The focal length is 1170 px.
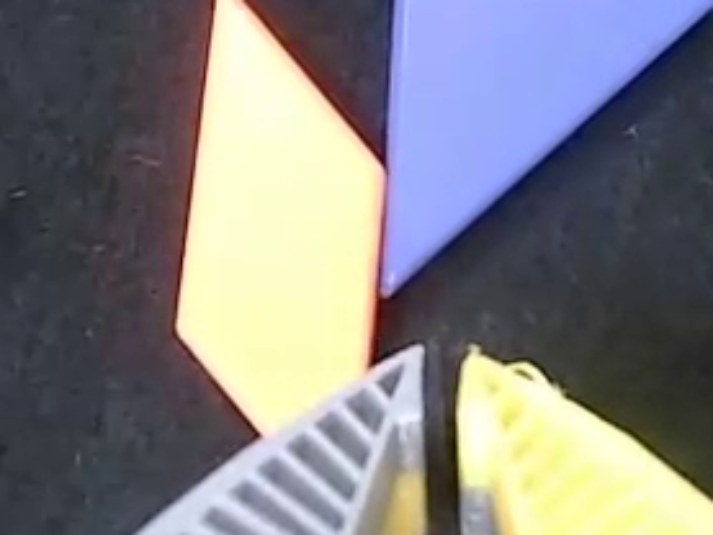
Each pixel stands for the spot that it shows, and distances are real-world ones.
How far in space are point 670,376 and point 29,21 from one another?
10.3 cm

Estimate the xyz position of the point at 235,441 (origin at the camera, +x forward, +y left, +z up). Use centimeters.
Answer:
(16.3, 1.6, -2.3)

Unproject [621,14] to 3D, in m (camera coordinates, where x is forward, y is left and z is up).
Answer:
(0.163, -0.038, 0.036)

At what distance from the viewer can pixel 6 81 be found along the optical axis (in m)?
0.17

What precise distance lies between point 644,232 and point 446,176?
3.1cm

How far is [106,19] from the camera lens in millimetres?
168

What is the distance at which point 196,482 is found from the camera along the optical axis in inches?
6.40

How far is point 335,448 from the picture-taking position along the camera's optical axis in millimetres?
116

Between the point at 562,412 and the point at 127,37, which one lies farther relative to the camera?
the point at 127,37

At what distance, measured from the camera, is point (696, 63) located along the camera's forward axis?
17.0 centimetres

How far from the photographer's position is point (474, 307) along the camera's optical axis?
16.6 cm

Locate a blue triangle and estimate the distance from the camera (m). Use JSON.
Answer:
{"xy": [495, 91], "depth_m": 0.161}

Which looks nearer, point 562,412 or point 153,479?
point 562,412

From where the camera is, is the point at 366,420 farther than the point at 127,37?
No

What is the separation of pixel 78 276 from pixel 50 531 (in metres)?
0.03

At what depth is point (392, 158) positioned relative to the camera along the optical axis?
0.526 feet

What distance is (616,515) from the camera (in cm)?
10.5

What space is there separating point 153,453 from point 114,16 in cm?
6.1
